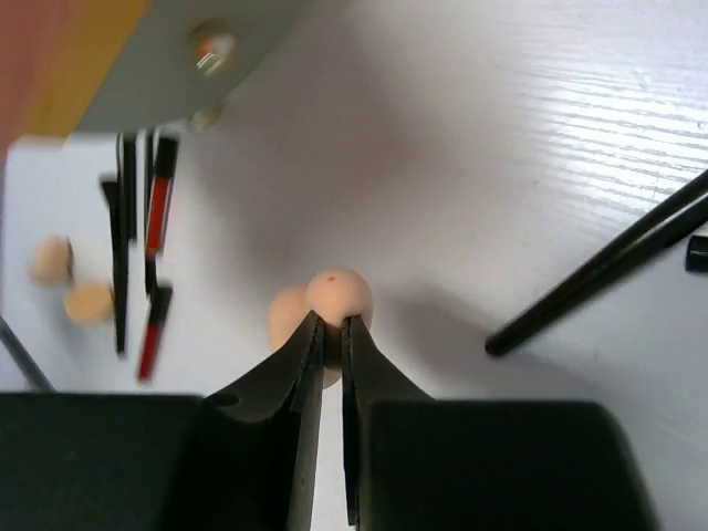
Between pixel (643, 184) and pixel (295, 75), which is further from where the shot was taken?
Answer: Pixel (295, 75).
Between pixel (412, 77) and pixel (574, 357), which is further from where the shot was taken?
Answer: Pixel (412, 77).
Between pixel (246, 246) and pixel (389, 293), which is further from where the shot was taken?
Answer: Pixel (246, 246).
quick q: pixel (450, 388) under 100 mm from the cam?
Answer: No.
